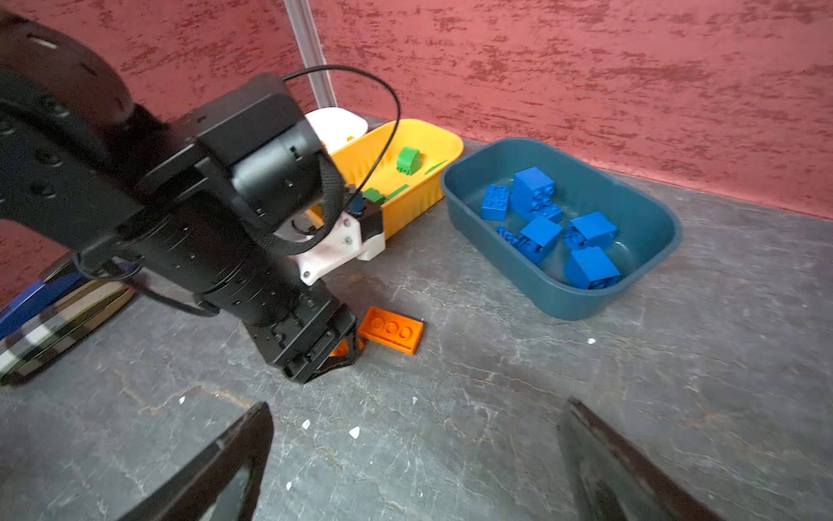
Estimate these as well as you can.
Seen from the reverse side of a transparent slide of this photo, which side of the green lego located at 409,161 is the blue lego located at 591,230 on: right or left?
left
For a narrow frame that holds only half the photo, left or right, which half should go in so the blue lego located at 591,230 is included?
right
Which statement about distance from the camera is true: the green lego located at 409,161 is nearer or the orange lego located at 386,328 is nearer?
the orange lego is nearer
